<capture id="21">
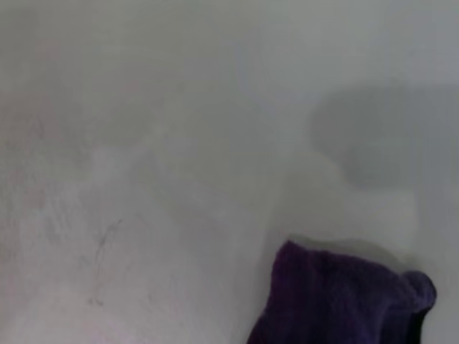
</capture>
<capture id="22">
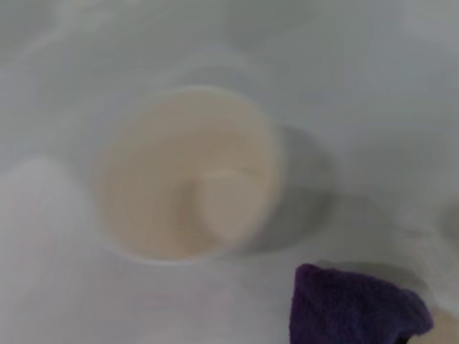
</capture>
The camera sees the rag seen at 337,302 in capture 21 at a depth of 195 mm.
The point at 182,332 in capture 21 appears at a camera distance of 205 mm.
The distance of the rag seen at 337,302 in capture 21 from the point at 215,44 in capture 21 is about 148 mm.
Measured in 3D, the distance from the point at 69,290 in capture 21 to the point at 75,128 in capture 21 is 82 mm.
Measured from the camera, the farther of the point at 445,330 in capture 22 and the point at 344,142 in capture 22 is the point at 344,142 in capture 22.
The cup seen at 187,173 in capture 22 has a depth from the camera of 248 mm.
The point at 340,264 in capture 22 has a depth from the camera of 227 mm.
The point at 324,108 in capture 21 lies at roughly 233 mm from the camera.
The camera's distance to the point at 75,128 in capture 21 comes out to 228 mm.
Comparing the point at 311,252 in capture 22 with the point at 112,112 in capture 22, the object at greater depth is the point at 112,112 in capture 22.
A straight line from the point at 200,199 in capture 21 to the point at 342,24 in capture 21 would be 126 mm long.
